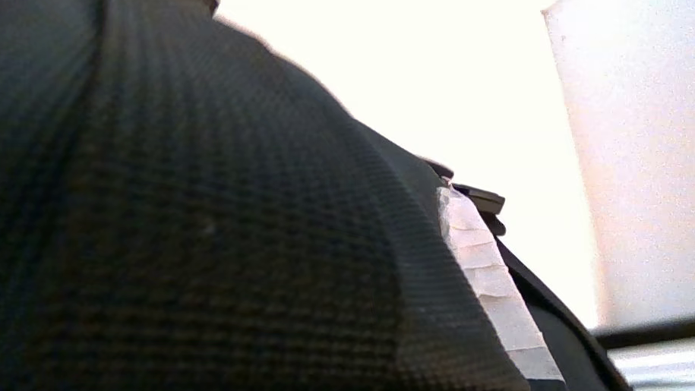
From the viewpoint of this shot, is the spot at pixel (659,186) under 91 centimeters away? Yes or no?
Yes
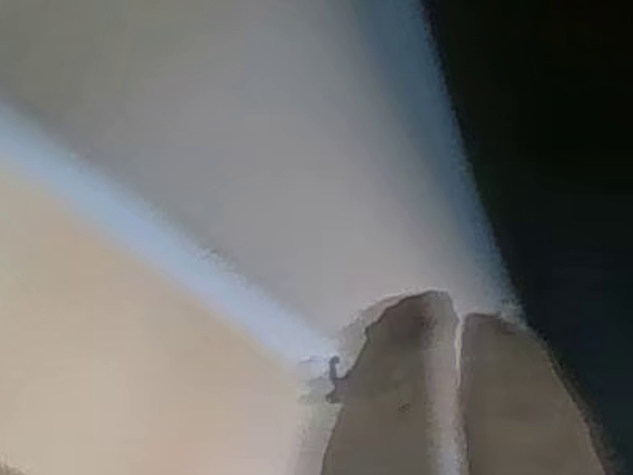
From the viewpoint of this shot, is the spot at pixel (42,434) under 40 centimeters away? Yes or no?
No
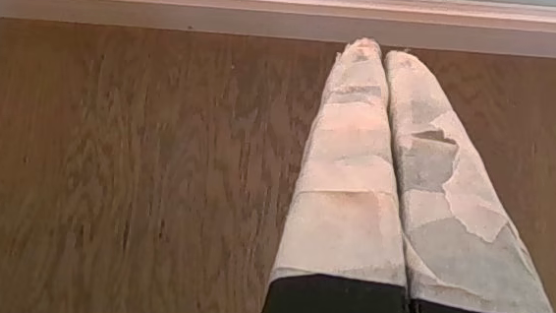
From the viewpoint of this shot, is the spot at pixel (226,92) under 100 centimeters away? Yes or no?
Yes
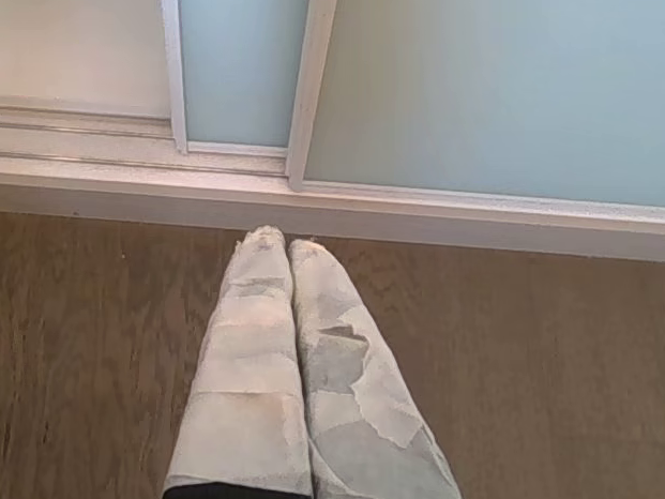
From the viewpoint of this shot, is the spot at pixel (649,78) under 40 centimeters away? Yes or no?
No
